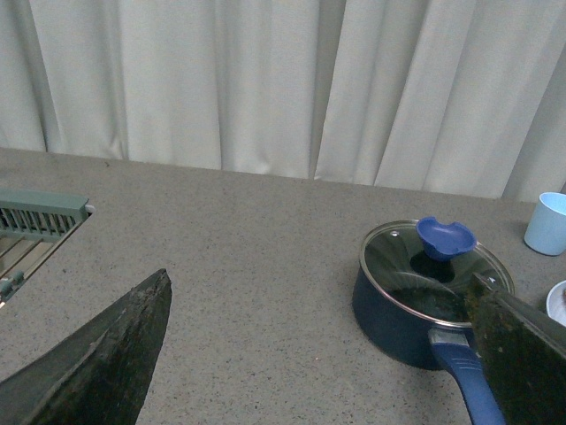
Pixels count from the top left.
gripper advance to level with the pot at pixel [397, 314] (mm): 185
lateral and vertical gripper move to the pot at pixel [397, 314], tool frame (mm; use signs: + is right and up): [+108, -200]
